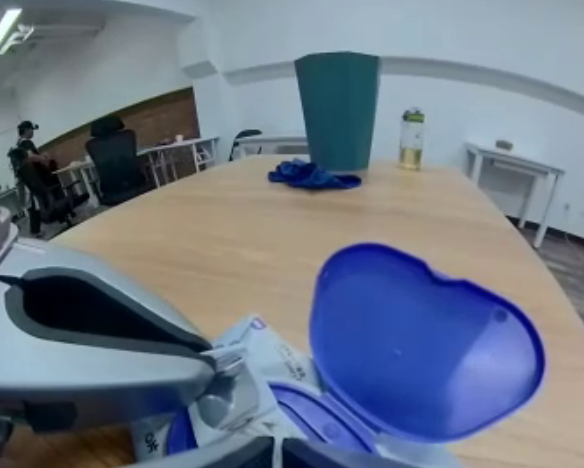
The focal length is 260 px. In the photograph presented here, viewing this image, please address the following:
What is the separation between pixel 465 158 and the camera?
2.445 meters

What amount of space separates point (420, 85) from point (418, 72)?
0.385 feet

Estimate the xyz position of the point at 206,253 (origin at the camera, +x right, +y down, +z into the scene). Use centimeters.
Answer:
(-10.0, 2.0, 30.0)

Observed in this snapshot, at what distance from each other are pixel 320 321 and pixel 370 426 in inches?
2.12

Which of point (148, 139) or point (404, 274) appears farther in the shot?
point (148, 139)

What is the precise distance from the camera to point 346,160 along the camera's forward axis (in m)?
0.701

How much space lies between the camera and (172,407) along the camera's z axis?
89 millimetres

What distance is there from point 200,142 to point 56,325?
336.0cm

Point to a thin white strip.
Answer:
(274, 449)

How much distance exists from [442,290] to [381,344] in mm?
36

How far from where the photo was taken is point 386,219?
1.250ft

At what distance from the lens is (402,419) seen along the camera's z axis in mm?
87

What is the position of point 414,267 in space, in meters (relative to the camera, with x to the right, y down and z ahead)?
(0.056, 0.013, 0.114)

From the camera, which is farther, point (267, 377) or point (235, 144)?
point (235, 144)

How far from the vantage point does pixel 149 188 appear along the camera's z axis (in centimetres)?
269.8

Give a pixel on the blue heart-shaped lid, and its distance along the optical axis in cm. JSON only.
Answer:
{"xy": [427, 337], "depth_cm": 10.0}

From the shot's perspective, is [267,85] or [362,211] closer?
[362,211]

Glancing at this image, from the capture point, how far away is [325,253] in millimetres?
288

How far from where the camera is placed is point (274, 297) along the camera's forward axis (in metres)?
0.218
